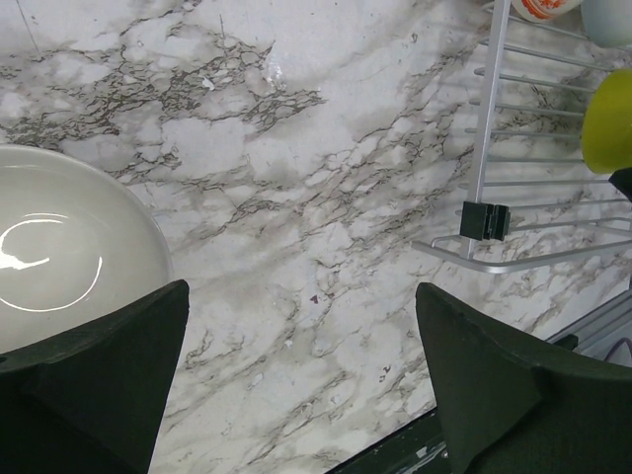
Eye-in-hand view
Measured from the camera, the seemingly stacked white round bowl at 60,257 is 9 inches away.
Between the point at 155,229 and the point at 350,361, the more distant from the lens is the point at 350,361.
With the point at 106,400 set to zero depth, the point at 79,213 sits at 6 inches.
The z-distance from the camera to the point at 228,39 is 10 inches.
Measured from the camera, the point at 542,224 is 19 inches away.
Going straight from the seemingly stacked white round bowl at 60,257 to the point at 542,224 covers 20 inches.
Measured in 3D, the distance from the point at 155,229 to the point at 79,213 is 4 inches.
